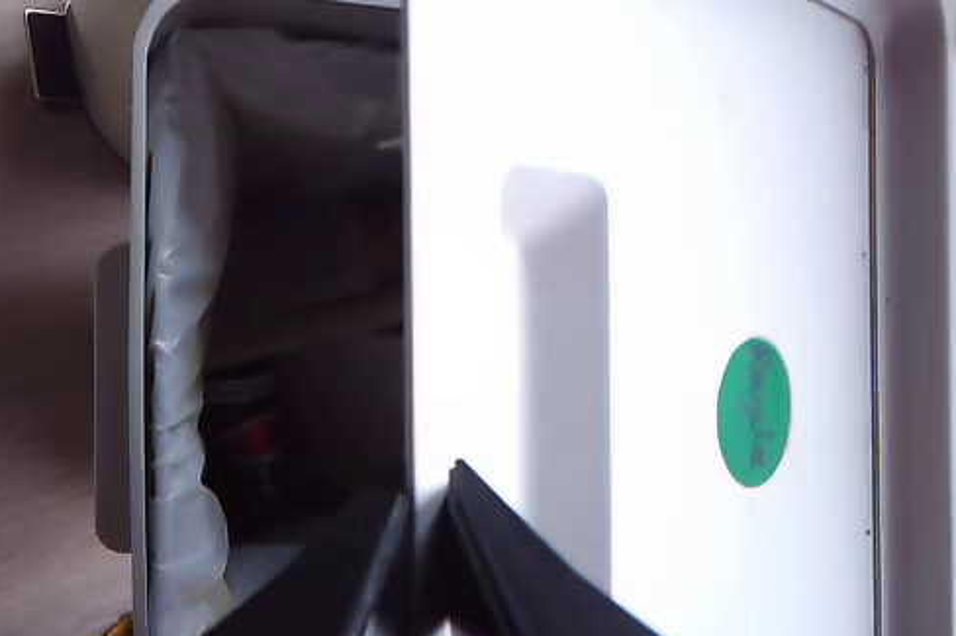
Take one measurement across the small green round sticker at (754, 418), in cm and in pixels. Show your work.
Actual span ~ 3.6 cm
Opposite edges: (754, 337), (754, 486)
Span in pixels = 486 - 337 = 149 px
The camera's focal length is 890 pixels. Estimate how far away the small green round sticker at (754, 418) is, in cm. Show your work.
Distance = focal length * actual span / span in pixels = 890 * 3.6 / 149 = 21.5 cm
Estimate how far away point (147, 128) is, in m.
0.260
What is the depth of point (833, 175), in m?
0.235
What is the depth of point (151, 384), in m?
0.257
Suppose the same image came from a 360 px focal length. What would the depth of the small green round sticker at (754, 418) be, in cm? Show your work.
Distance = focal length * actual span / span in pixels = 360 * 3.6 / 149 = 8.7 cm
